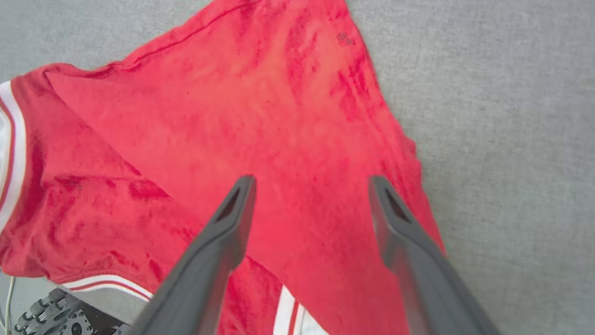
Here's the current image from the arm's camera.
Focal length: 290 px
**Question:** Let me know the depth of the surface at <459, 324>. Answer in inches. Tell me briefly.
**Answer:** Relative to the camera, the surface at <459, 324> sits at a depth of 2.3 inches.

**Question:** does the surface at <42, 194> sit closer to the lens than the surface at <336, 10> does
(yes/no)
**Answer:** No

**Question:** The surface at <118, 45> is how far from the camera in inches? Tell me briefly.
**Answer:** The depth of the surface at <118, 45> is 10.2 inches.

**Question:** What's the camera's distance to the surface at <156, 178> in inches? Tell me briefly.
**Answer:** Relative to the camera, the surface at <156, 178> sits at a depth of 8.4 inches.

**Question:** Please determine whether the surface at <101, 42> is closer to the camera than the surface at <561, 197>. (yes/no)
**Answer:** No

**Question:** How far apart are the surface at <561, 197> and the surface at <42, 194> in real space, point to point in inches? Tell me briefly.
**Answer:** The real-world distance between the surface at <561, 197> and the surface at <42, 194> is approximately 15.6 inches.

